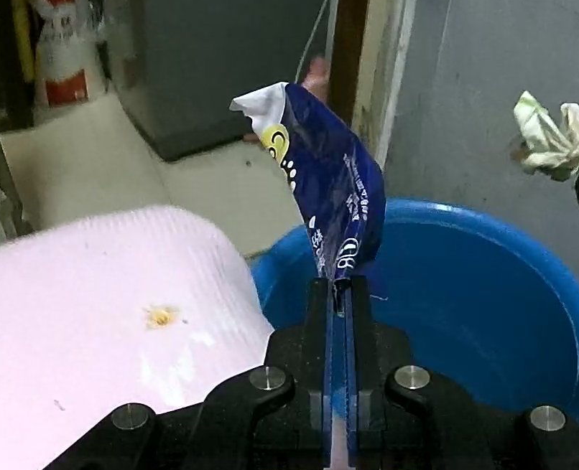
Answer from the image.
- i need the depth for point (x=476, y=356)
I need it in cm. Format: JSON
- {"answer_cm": 42}
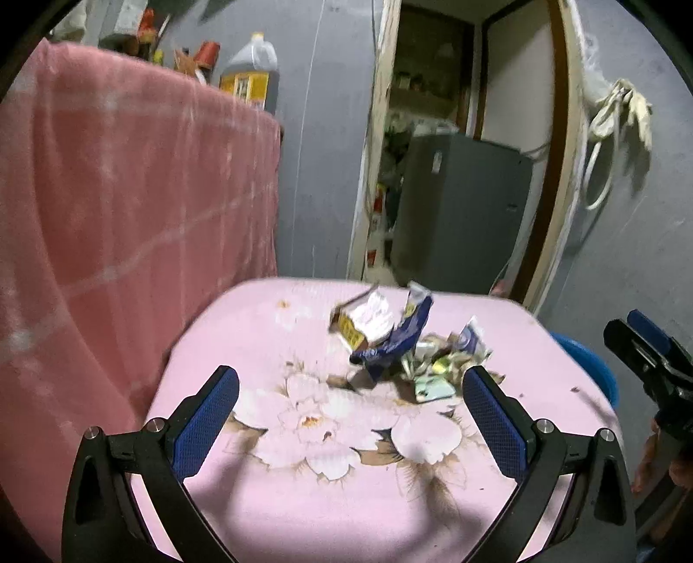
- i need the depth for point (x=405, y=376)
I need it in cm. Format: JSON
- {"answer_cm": 20}
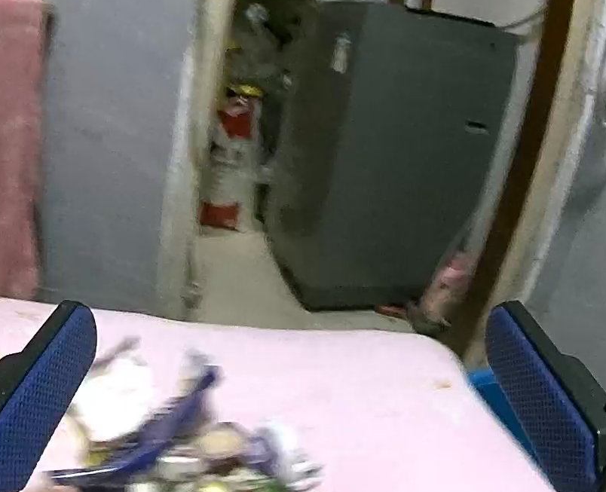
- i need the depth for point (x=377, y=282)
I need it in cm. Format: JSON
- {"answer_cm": 133}
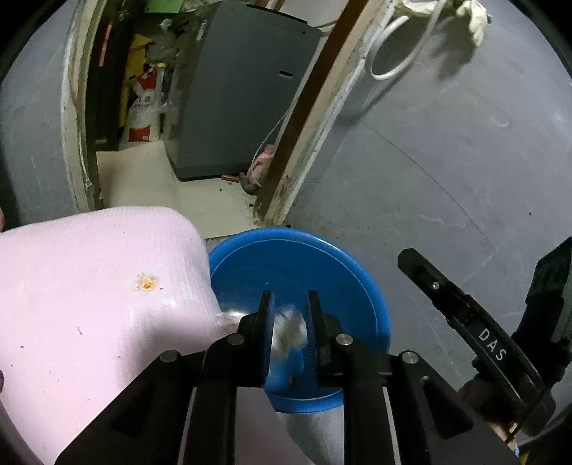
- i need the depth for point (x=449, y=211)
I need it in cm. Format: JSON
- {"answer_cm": 46}
